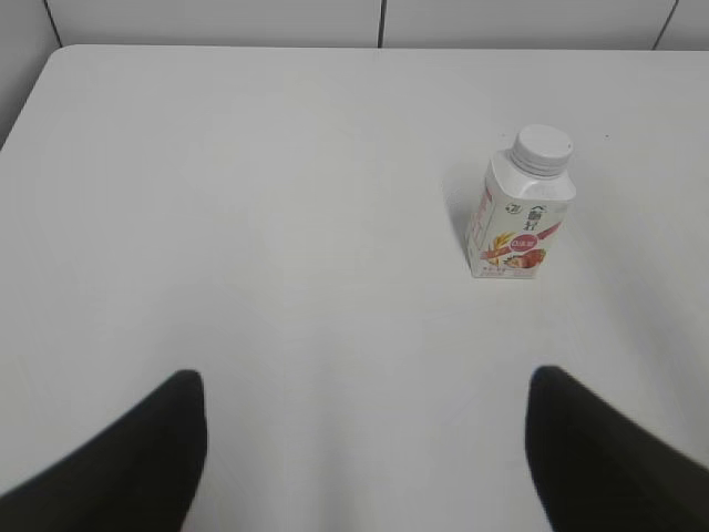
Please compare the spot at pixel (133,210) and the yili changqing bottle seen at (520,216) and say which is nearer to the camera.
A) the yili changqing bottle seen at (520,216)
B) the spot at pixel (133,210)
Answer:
A
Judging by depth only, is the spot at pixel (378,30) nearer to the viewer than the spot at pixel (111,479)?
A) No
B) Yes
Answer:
A
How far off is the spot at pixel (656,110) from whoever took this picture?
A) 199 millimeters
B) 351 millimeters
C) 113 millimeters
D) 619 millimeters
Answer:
D
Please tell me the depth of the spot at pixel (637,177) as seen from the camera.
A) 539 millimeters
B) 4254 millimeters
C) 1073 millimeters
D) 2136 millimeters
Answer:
A
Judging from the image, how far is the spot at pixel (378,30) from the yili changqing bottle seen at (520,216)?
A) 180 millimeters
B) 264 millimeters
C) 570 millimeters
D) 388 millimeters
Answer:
D
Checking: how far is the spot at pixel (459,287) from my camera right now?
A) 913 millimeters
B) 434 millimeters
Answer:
B
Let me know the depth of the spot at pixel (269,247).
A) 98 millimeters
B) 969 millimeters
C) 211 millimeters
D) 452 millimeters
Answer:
D
